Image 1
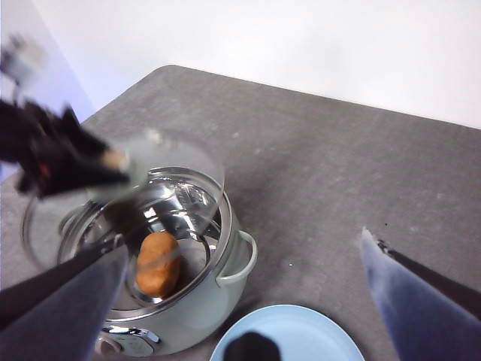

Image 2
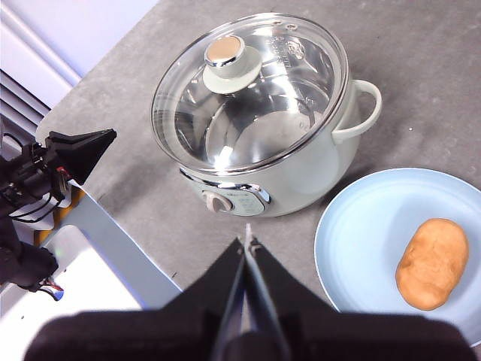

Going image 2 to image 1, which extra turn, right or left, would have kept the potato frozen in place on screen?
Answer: Left
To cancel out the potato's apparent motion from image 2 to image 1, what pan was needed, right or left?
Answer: Left
